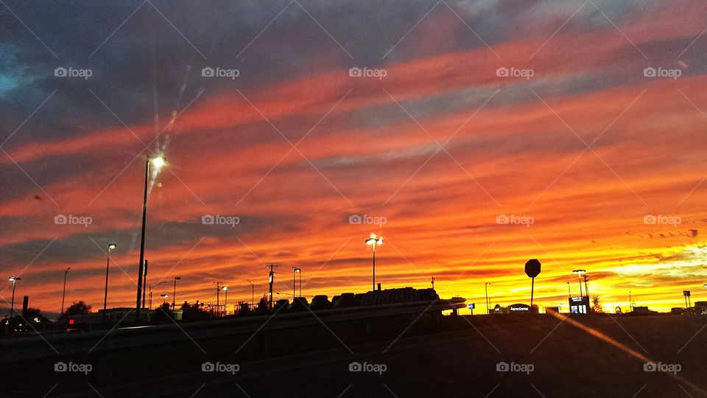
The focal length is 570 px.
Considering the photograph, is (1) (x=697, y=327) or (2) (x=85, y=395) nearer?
(2) (x=85, y=395)

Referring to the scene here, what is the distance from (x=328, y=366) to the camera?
9711mm

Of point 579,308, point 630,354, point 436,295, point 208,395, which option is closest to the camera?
point 208,395

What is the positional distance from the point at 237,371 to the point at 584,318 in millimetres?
14780

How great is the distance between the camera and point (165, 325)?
1001 cm

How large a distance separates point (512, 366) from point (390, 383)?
2789mm

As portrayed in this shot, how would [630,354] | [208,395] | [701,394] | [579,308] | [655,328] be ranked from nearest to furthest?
1. [208,395]
2. [701,394]
3. [630,354]
4. [655,328]
5. [579,308]

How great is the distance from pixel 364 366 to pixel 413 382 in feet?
3.21

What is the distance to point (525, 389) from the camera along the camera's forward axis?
896 cm

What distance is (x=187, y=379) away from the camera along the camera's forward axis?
8.96 m

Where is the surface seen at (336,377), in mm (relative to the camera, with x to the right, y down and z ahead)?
(-258, 2776, 8797)

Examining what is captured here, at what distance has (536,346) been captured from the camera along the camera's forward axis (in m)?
12.4

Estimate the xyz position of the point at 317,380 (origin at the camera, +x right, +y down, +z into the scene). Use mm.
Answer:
(-554, 2757, 8594)

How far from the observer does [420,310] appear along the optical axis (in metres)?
20.0

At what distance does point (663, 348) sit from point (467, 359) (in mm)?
5660

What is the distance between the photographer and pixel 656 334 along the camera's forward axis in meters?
15.2

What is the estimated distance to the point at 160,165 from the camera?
26.3 m

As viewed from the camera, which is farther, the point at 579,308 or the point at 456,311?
the point at 579,308

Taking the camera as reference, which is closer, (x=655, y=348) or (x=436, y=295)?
(x=655, y=348)

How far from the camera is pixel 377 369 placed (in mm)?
9305

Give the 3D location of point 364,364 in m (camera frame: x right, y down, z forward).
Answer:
(0.19, 2.80, 9.59)

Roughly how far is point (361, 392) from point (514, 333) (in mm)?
7696

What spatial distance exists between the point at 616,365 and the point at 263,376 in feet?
23.0
